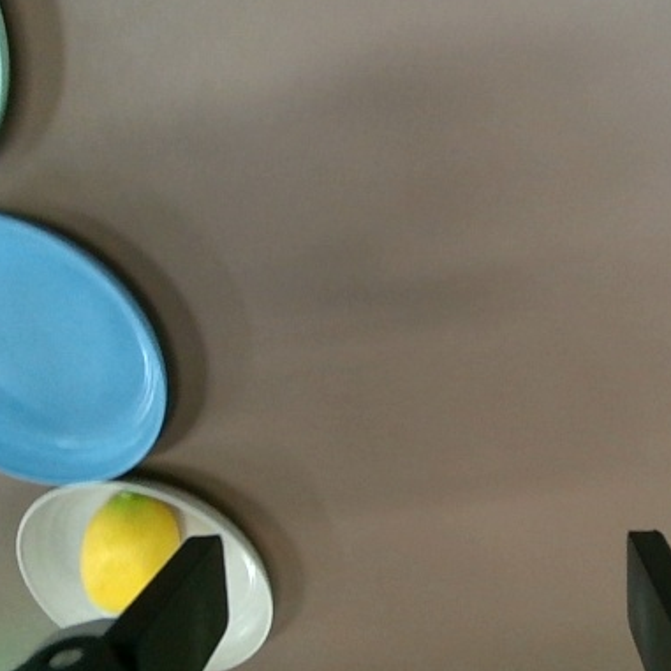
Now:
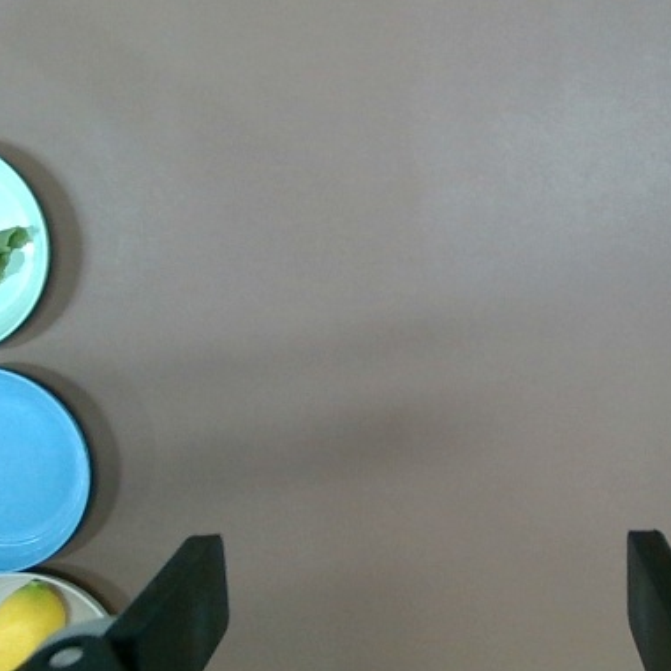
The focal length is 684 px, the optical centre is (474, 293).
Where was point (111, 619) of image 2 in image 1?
[235, 525]
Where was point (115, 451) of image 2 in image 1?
[190, 318]
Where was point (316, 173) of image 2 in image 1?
out of view
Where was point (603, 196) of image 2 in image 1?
out of view
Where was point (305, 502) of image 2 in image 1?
[483, 377]
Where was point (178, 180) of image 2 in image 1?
out of view
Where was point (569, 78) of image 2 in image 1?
out of view
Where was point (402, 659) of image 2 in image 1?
hidden
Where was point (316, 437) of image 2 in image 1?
[493, 282]
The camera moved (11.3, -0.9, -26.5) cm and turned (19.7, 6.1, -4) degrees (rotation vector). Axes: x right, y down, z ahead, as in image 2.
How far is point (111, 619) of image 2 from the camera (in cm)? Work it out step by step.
In image 1: (235, 525)
Lens distortion: small
Without the rotation = (235, 525) rotated by (-19.7, -6.1, 4) degrees = (58, 832)
Shift in y = 832 - 619 = 213 px
Pixels from centre = 832 - 293 = 539 px
Depth = (focal length · move down - pixels from centre · move ahead) / shift = (684 · (-0.9) - 539 · (-26.5)) / 213 = (-615.6 - (-14283.5)) / 213 = 13667.9 / 213 = 64.2 cm
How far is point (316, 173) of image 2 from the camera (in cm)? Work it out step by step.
In image 1: out of view, so can't triangulate
Estimated depth ≈ 61.2 cm
